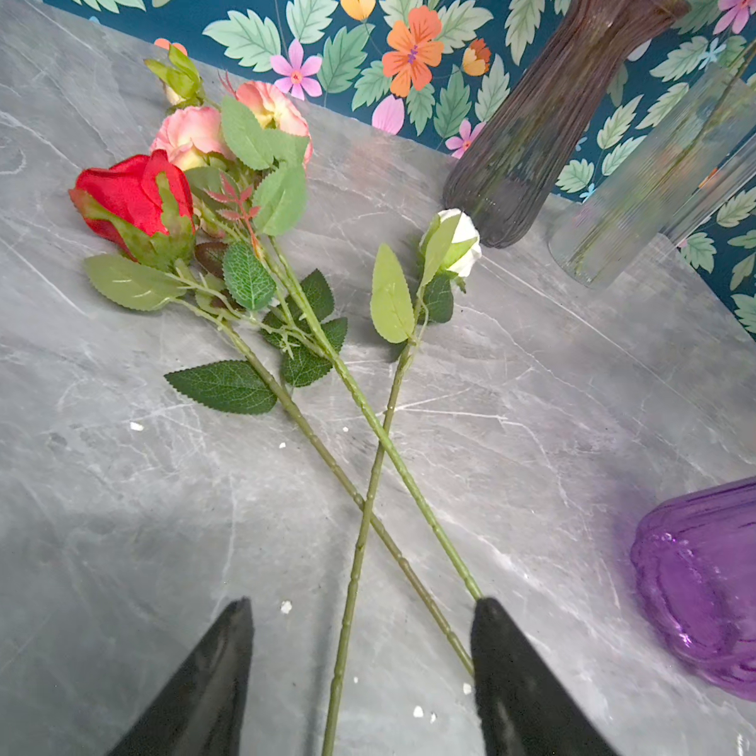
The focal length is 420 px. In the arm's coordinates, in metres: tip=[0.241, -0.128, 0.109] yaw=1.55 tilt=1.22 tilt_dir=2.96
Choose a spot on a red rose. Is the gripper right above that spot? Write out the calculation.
Red rose: at (123, 187)
Where the gripper would land: (262, 694)
Offset right in the image ≈ -0.115 m
Offset up in the image ≈ 0.201 m
Image right, in the arm's axes = (cos(yaw), sin(yaw)) = (cos(1.55), sin(1.55)) = (0.021, 1.000)
Image up, in the arm's axes = (-sin(yaw), cos(yaw)) = (-1.000, 0.021)
Move = offset right × image right + offset up × image up = -0.115 × (0.021, 1.000) + 0.201 × (-1.000, 0.021) = (-0.203, -0.111) m
Goal = tip + move = (0.241, -0.128) + (-0.203, -0.111) = (0.038, -0.239) m
Distance to move = √((-0.203)² + (-0.111)²) = 0.231 m
Lined up (within 0.02 m)? 0.231 ≥ 0.02, so no
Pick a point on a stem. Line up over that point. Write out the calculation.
Stem: at (447, 544)
Where the gripper would land: (262, 694)
Offset right in the image ≈ 0.081 m
Offset up in the image ≈ 0.060 m
Image right, in the arm's axes = (cos(yaw), sin(yaw)) = (cos(1.55), sin(1.55)) = (0.021, 1.000)
Image up, in the arm's axes = (-sin(yaw), cos(yaw)) = (-1.000, 0.021)
Move = offset right × image right + offset up × image up = 0.081 × (0.021, 1.000) + 0.060 × (-1.000, 0.021) = (-0.058, 0.082) m
Goal = tip + move = (0.241, -0.128) + (-0.058, 0.082) = (0.183, -0.046) m
Distance to move = √((-0.058)² + 0.082²) = 0.100 m
Already lined up (within 0.02 m)? 0.100 ≥ 0.02, so no
